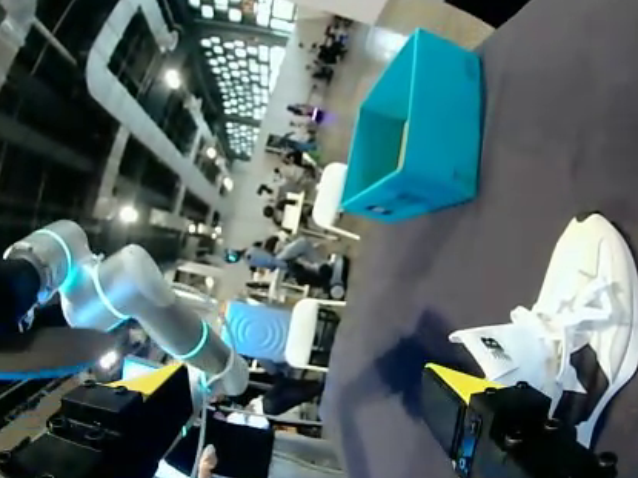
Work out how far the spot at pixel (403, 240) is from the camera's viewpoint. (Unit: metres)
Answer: 0.713 metres.
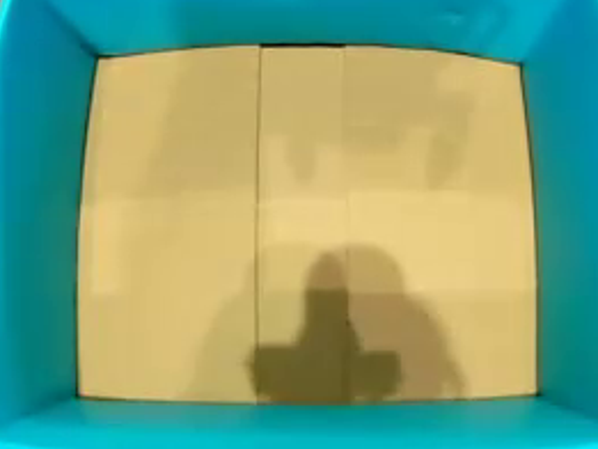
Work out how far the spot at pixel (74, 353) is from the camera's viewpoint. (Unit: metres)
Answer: 0.336 metres.
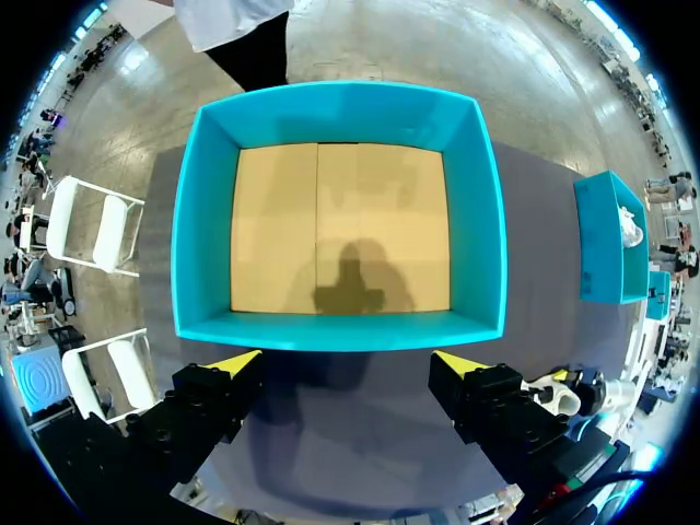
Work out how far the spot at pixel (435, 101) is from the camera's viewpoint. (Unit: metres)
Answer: 0.224 metres.
